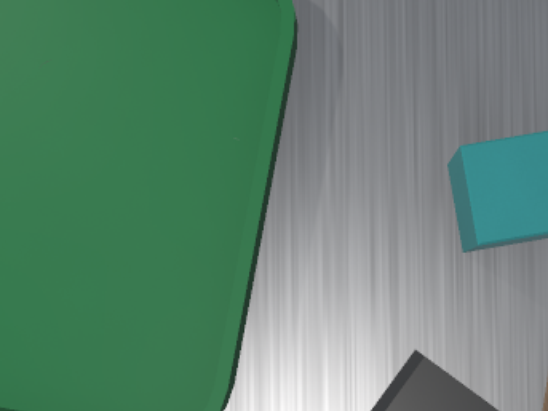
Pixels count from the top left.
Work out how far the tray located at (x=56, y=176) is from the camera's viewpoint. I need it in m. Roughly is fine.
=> ~0.22 m.
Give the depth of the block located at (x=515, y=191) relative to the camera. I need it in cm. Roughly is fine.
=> ~18 cm.
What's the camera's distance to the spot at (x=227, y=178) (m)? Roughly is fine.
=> ~0.21 m.
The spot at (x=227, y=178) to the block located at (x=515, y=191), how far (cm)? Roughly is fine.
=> ~9 cm.
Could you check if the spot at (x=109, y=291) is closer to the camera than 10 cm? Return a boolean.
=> False
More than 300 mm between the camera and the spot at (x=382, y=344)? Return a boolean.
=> False
